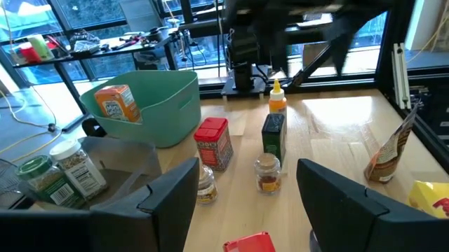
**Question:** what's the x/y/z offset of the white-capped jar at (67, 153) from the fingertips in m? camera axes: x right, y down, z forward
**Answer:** (-0.272, 0.023, 0.261)

